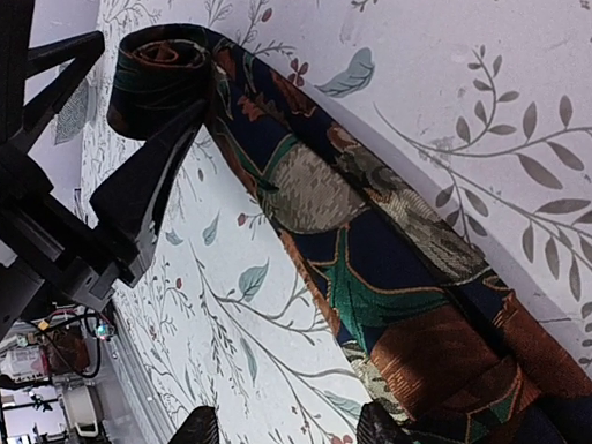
Question: What is the depth separation between the point at (568, 74) and the point at (57, 426), the farther of the two?
A) 70.4 inches
B) 115.6 inches
C) 189.8 inches
Answer: B)

Question: Which sits closer to the camera, the point at (561, 392) or the point at (280, 122), in this frame?
A) the point at (561, 392)
B) the point at (280, 122)
Answer: A)

Question: please estimate depth for the point at (511, 53)
A) 3.3 inches
B) 7.4 inches
C) 2.2 inches
D) 4.9 inches
Answer: A)

Question: What's the depth to the point at (403, 177)?
A) 4.5 inches
B) 18.7 inches
C) 9.2 inches
D) 2.2 inches
Answer: A)

